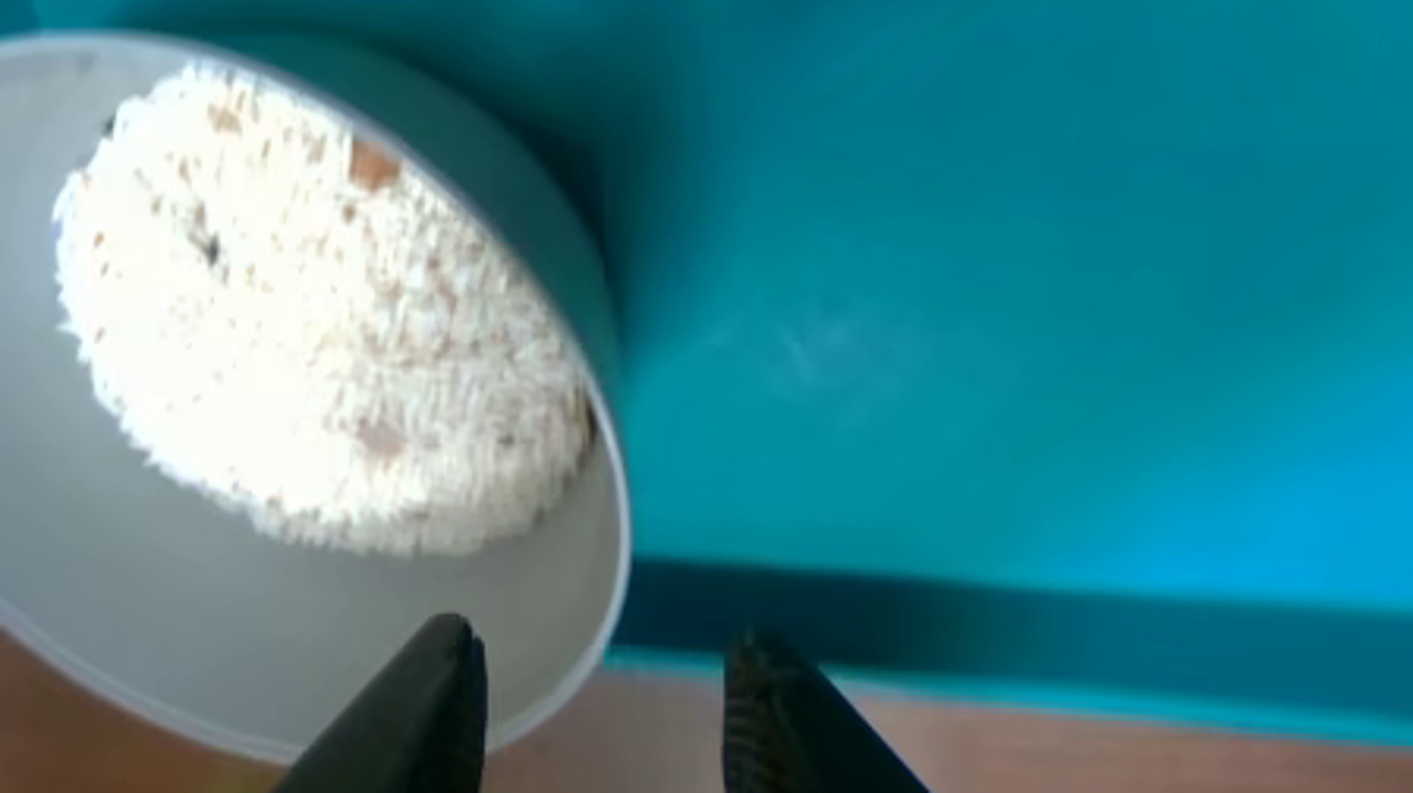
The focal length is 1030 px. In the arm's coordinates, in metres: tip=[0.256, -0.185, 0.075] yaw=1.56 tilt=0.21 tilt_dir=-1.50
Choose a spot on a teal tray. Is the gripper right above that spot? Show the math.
Teal tray: pixel (1014, 118)
Where the gripper would land: (708, 297)
Error right in the picture ≈ 0.041 m
Error up in the picture ≈ 0.032 m
Picture right, in the arm's axes = (cos(yaw), sin(yaw)) = (cos(1.56), sin(1.56)) = (0.011, 1.000)
Picture up, in the arm's axes = (-sin(yaw), cos(yaw)) = (-1.000, 0.011)
Move = error right · picture right + error up · picture up = 0.041 · (0.011, 1.000) + 0.032 · (-1.000, 0.011) = (-0.032, 0.041) m
New position = tip + move = (0.256, -0.185) + (-0.032, 0.041) = (0.224, -0.144) m
Length of the move = √((-0.032)² + 0.041²) = 0.052 m
Lined up (within 0.02 m)? 0.052 ≥ 0.02, so no
